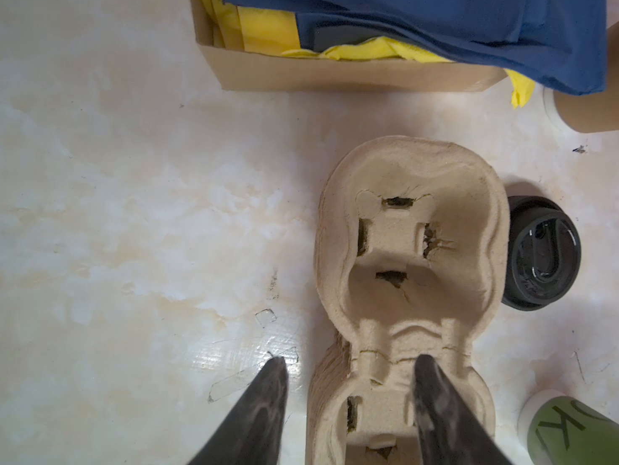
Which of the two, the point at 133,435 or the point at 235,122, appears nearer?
the point at 235,122

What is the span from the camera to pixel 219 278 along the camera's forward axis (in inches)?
8.46

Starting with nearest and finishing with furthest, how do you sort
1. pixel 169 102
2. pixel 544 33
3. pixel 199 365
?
pixel 544 33, pixel 169 102, pixel 199 365

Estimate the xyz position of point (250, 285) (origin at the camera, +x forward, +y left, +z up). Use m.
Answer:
(0.217, 0.041, -0.036)

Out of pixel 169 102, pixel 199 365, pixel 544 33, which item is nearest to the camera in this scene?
pixel 544 33

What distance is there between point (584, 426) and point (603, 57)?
250 millimetres

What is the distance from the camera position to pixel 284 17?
0.538ft

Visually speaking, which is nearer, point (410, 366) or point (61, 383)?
point (410, 366)

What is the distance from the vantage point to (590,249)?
9.18 inches

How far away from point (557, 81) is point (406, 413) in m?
0.22

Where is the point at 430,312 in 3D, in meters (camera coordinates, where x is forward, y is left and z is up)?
(0.159, -0.071, -0.043)

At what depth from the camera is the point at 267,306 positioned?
0.719 feet

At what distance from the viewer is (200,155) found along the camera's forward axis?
205mm

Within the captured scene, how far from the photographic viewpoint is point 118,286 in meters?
0.21

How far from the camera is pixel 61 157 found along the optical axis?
0.657 feet

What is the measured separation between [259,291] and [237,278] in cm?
1.8

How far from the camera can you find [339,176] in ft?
0.45

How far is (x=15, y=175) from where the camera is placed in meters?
0.20

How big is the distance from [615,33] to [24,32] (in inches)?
14.87

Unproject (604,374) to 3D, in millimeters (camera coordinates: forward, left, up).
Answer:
(248, -290, -131)

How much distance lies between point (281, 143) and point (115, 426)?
8.48 inches

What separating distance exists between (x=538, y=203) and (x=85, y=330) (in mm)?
342

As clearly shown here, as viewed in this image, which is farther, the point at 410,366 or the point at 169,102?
the point at 169,102
